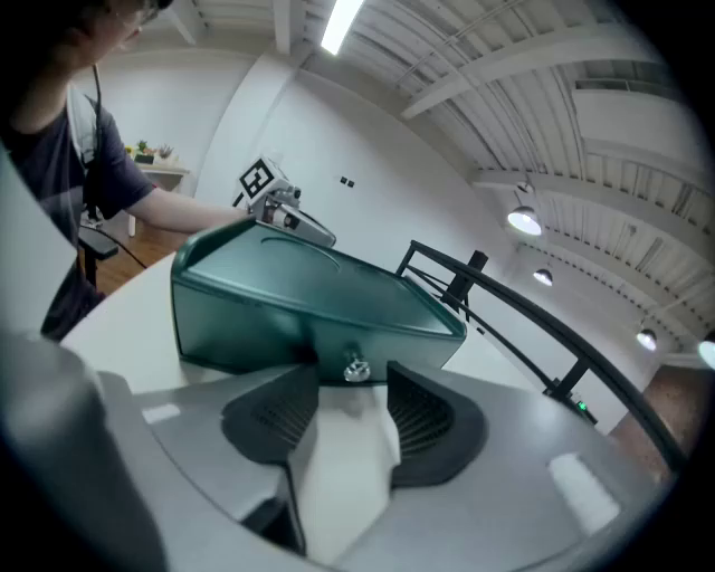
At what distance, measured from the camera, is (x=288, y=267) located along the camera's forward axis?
4.95 inches

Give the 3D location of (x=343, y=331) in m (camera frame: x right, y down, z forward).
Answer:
(-0.009, 0.030, 0.102)

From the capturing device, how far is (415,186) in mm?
2053

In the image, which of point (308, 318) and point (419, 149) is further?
point (419, 149)

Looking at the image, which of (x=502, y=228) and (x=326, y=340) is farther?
(x=502, y=228)

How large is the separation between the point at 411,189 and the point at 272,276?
247.0 cm

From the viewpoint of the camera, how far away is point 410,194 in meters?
2.099

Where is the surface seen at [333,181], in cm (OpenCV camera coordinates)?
(-30.0, -123.8, 185.7)

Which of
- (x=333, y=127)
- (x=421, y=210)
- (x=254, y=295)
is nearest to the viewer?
(x=254, y=295)

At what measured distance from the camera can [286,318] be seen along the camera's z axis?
8.8 centimetres

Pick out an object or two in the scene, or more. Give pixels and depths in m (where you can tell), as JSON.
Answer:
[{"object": "small metal clasp", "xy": [354, 369]}, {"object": "box", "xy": [291, 295], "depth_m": 0.096}]

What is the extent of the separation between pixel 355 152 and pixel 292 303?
2.302 m

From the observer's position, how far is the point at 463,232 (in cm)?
250.4

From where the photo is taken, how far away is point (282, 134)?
1.479 m

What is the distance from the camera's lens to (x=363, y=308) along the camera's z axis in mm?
121

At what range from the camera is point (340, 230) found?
6.996ft

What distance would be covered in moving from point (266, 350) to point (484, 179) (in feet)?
10.260

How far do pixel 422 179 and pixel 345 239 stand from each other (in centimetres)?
136.9
